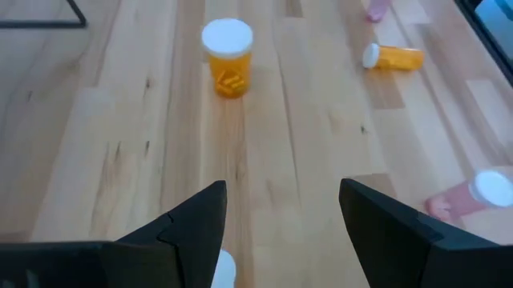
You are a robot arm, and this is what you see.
Which border of the frame, right or left, lies furthest from the pink bottle near column 485, row 192?
Left.

If someone named the wrong side of the orange bottle near column 227, row 34 for the pink bottle near column 485, row 192 from the camera's view, which side would the error say: left or right?
Left.

Tearing strips off a print of this image starting at its top, which of the pink bottle near column 485, row 192 or the orange bottle near column 227, row 34 is torn away first?
The orange bottle.

If a loop walks image rows from top to bottom, which of the orange bottle near column 227, row 34 or the pink bottle near column 485, row 192 does it hit first?
The orange bottle.

